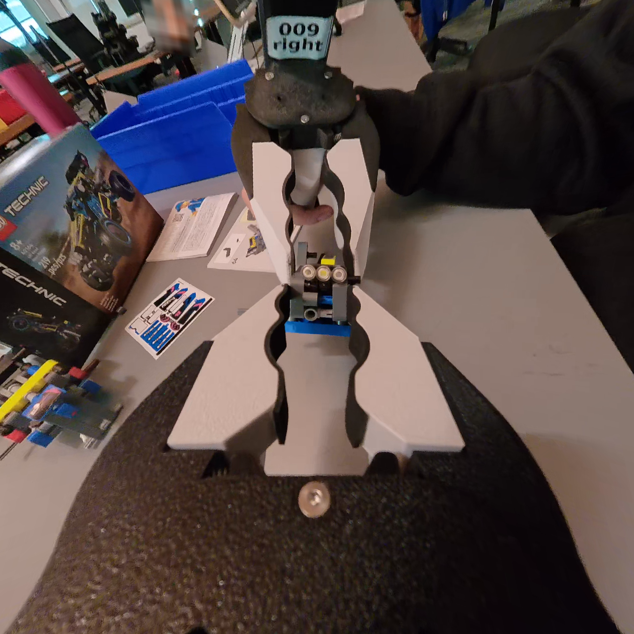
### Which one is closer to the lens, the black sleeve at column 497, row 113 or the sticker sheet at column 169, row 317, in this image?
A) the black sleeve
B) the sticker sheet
A

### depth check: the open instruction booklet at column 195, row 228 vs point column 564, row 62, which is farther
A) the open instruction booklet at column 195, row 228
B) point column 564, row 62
A

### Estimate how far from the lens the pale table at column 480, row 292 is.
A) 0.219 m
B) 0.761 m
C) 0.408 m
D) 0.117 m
A

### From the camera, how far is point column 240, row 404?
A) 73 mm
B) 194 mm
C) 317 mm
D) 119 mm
A

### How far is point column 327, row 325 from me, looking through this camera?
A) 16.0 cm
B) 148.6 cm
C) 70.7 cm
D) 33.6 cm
A

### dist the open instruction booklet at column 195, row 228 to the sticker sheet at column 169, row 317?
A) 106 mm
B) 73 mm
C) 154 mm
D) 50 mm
C

